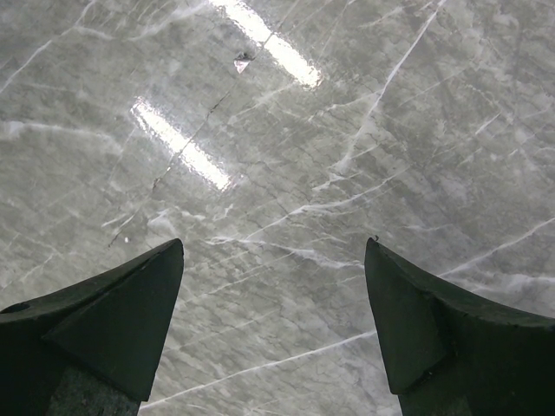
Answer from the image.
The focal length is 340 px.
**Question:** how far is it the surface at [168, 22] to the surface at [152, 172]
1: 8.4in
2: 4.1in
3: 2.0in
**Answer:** 2

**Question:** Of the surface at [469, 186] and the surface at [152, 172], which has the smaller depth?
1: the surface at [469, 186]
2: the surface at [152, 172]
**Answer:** 1

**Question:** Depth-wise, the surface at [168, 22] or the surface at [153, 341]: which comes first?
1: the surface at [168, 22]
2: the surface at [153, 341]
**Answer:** 2

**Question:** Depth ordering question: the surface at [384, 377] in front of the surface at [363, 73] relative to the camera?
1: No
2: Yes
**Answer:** 1

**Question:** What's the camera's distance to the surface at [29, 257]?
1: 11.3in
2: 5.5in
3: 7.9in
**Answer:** 1

